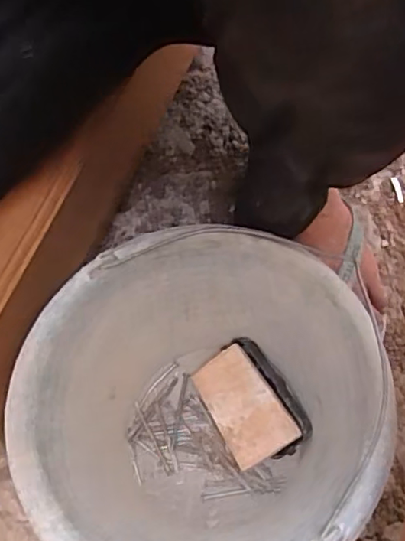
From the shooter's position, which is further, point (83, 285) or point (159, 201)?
point (159, 201)

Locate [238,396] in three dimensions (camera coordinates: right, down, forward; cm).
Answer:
(3.4, 11.2, 51.5)

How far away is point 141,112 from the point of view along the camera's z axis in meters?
0.70

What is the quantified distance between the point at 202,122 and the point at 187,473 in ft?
1.33

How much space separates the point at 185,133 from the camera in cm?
70.4

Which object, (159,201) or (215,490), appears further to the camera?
(159,201)

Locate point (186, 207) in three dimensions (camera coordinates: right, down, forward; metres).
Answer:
(-0.016, -0.069, 0.649)

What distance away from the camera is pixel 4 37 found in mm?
425

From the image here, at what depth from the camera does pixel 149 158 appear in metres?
0.69

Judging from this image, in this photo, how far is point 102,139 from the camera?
66.2 cm

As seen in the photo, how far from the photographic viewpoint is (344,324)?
423mm

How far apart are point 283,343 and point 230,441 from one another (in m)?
0.10

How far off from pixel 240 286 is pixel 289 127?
0.738 ft

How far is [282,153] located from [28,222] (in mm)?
269

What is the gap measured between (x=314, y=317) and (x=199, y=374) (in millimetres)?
137

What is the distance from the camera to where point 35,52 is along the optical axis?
16.55 inches

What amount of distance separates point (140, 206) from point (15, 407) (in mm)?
310

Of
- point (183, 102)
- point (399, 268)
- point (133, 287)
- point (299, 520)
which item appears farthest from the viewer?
point (183, 102)

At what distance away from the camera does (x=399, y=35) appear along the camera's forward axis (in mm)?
175

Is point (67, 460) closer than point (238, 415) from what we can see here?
Yes

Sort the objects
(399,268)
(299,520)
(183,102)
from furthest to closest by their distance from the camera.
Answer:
(183,102) > (399,268) > (299,520)

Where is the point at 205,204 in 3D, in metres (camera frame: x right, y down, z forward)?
(0.005, -0.073, 0.650)

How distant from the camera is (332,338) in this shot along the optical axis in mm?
446
